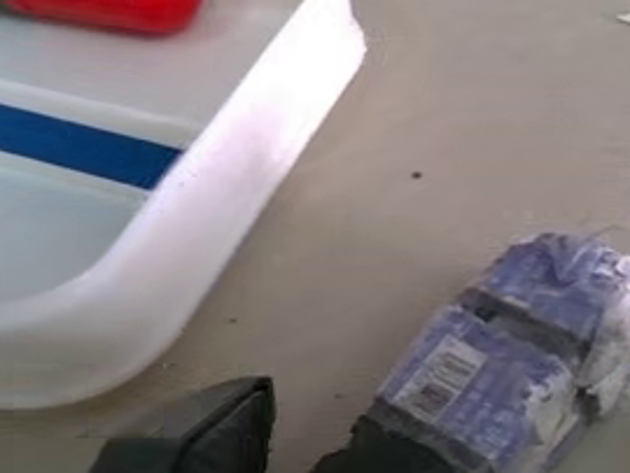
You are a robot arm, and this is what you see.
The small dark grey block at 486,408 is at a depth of 0.088 metres.
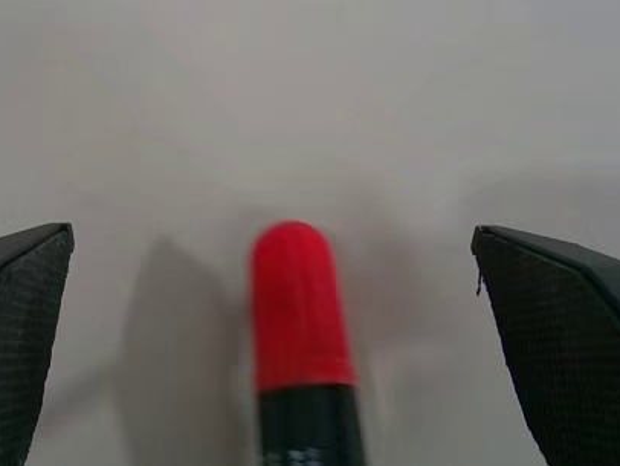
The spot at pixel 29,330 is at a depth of 0.078 metres.
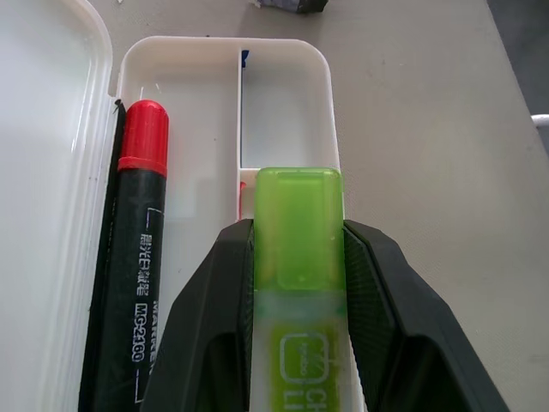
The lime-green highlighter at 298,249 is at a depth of 0.088 metres.
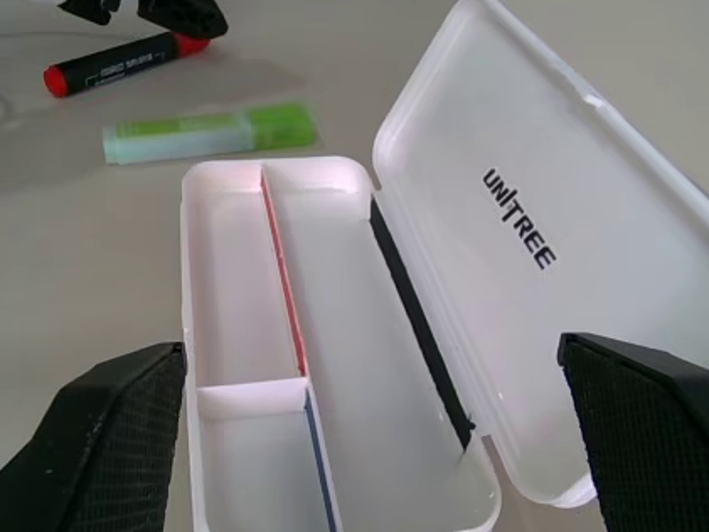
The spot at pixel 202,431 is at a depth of 0.213 metres.
